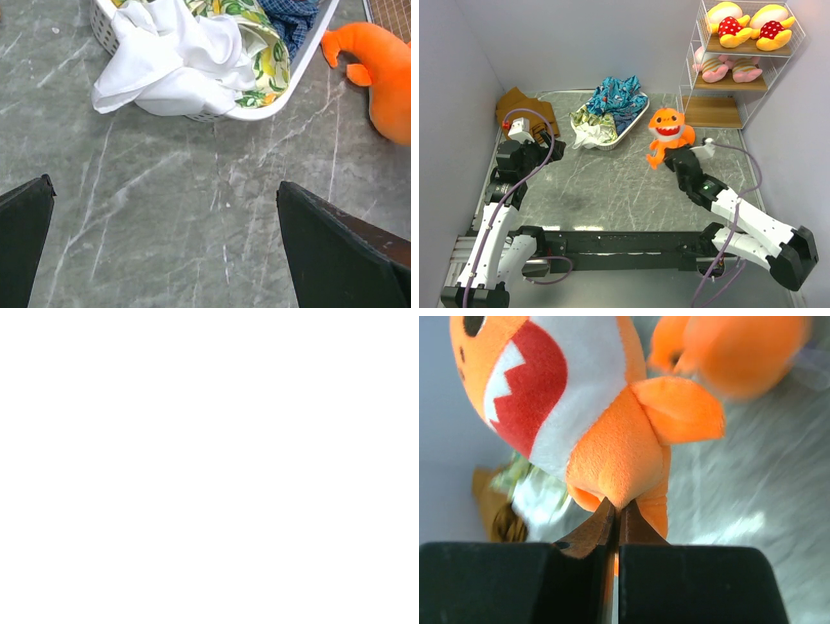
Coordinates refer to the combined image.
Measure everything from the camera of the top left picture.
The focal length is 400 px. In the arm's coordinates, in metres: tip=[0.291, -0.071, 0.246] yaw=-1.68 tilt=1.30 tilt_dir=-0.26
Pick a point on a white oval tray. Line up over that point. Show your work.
White oval tray: at (263, 111)
Going straight down, the gripper lands at: (49, 251)
Offset right in the image ~ 0.166 m
Offset up in the image ~ 0.131 m
Image right, in the arm's axes = (cos(yaw), sin(yaw)) = (cos(-1.68), sin(-1.68)) = (-0.109, -0.994)
Image up, in the arm's axes = (-sin(yaw), cos(yaw)) = (0.994, -0.109)
Move = offset right * image right + offset up * image up = 0.166 * (-0.109, -0.994) + 0.131 * (0.994, -0.109) = (0.112, -0.179) m
Target = tip + move = (0.291, -0.071) + (0.112, -0.179) = (0.403, -0.250) m
Length of the move = sqrt(0.112**2 + (-0.179)**2) = 0.211 m
Lined up before the move (within 0.02 m)? 0.211 >= 0.02, so no
